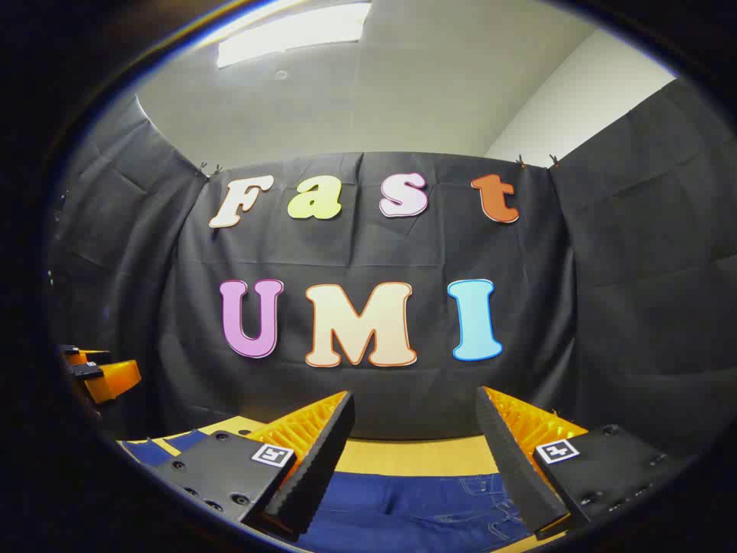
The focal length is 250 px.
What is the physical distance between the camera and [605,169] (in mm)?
527

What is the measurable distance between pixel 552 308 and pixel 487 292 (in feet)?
0.95

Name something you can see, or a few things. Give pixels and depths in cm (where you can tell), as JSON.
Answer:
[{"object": "jeans", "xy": [416, 508]}, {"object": "table", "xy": [416, 457], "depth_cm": 53.9}]

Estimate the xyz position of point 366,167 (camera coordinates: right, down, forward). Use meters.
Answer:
(-0.028, -0.534, 0.966)

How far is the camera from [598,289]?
1.989ft

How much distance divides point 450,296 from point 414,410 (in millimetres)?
441

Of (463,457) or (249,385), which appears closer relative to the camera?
(463,457)

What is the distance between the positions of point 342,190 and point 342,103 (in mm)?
1337

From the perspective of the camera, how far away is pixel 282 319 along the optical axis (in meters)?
0.80

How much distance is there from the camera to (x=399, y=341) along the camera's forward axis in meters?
0.73

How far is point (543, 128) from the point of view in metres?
1.02

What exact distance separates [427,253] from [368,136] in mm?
1817

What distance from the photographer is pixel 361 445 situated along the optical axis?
0.64m

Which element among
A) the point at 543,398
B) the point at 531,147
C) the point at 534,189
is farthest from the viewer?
the point at 531,147

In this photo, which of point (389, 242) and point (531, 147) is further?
point (531, 147)

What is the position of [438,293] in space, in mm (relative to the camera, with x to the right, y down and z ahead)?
(226, 64, 765)

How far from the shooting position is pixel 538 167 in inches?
34.13

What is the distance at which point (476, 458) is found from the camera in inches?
18.54
